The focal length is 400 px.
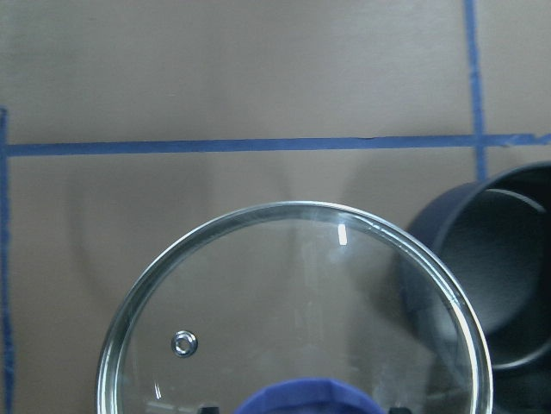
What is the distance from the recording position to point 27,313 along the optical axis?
0.335m

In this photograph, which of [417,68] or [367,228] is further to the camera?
[417,68]

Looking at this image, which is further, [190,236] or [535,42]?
[535,42]

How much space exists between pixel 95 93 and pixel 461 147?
31.6 cm

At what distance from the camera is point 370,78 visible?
34.4 cm

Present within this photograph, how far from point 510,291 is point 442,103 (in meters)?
0.170

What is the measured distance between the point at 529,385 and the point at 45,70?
0.478 m

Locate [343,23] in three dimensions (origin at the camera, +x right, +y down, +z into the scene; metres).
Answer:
(0.058, -0.159, 0.344)

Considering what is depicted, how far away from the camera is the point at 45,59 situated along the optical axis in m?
0.339

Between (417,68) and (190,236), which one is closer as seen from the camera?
(190,236)

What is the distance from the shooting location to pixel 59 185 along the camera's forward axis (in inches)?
13.29

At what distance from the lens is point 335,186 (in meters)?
0.342

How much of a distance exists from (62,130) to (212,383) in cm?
24.9

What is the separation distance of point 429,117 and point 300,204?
195 mm

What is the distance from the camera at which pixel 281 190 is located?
341mm

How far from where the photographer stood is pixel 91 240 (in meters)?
0.337

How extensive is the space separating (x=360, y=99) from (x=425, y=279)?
18.6cm

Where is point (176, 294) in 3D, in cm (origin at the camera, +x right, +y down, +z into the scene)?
(-5.4, 4.6, 21.8)

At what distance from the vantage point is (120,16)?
34.1 cm

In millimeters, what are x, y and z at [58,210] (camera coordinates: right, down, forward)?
(-183, 1, 337)

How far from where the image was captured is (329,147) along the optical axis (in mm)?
342
